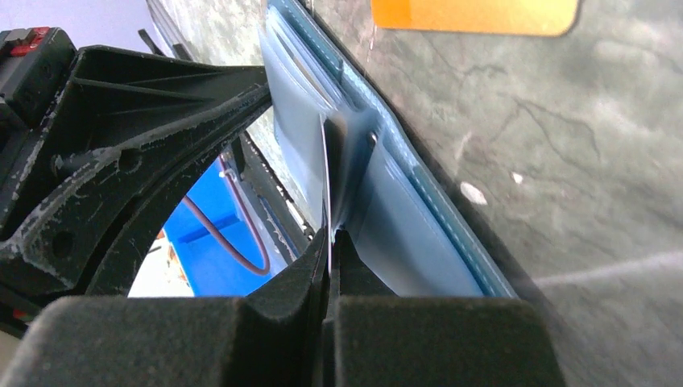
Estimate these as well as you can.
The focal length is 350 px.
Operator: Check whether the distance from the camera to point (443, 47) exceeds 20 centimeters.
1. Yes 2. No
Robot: 2.
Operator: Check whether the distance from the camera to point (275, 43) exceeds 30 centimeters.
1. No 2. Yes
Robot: 1.
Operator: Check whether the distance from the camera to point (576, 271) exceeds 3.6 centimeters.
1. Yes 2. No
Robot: 1.
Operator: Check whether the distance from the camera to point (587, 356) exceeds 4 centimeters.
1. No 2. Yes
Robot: 2.
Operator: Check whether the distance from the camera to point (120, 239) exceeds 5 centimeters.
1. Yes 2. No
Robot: 1.
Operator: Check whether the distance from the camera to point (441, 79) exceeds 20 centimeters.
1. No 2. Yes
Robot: 1.
